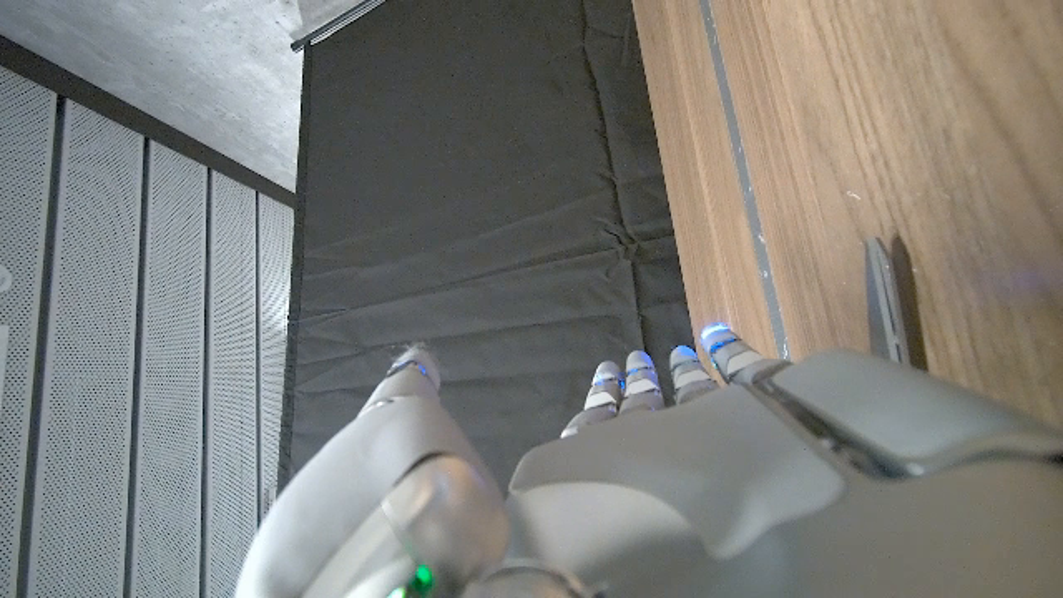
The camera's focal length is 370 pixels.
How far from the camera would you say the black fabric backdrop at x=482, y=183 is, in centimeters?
The camera is 77.5 cm from the black fabric backdrop at x=482, y=183.
